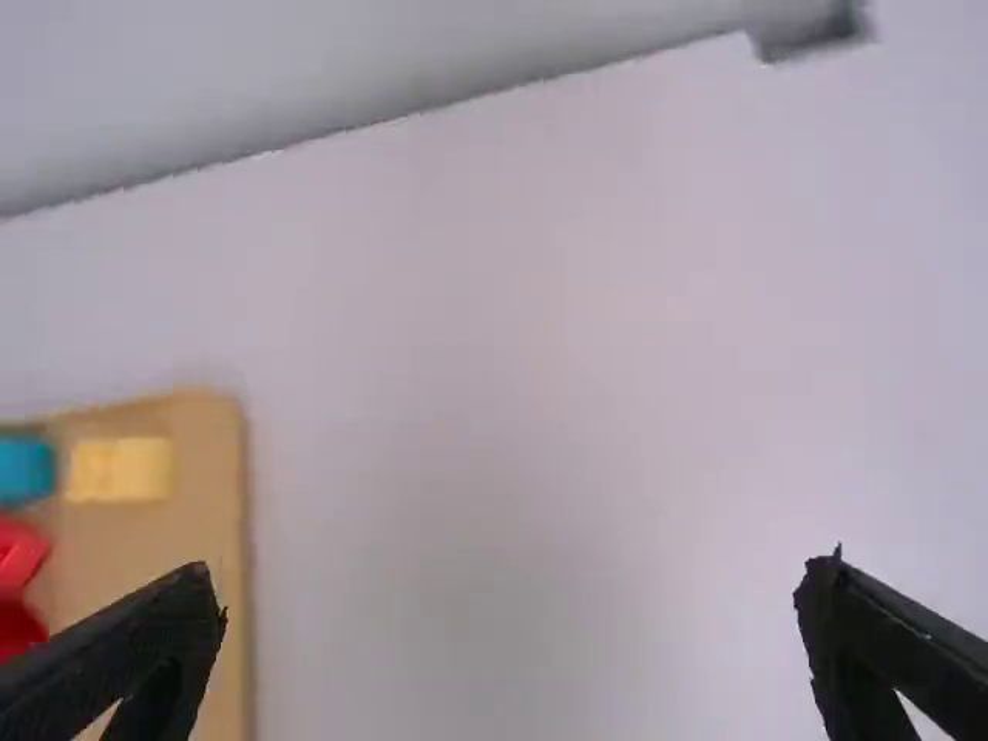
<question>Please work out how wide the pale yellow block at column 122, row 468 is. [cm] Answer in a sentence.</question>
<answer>A grasp on the pale yellow block at column 122, row 468 requires a jaw opening of about 3.5cm.</answer>
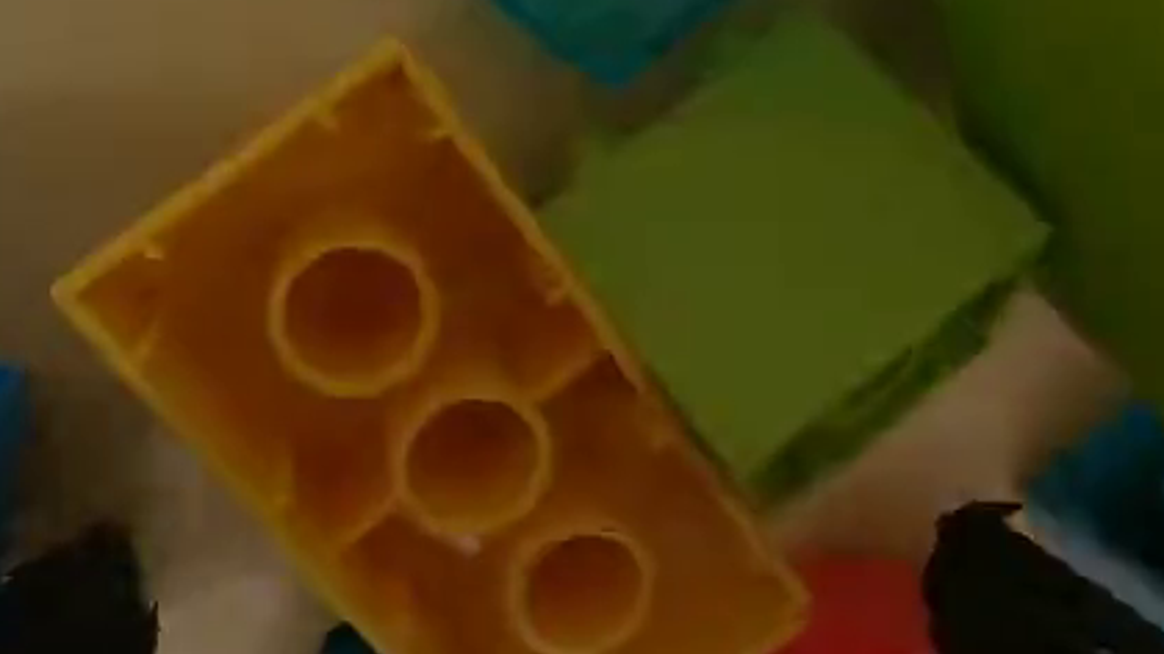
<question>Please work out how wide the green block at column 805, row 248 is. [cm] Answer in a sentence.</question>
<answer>A grasp on the green block at column 805, row 248 requires a jaw opening of about 3.3cm.</answer>
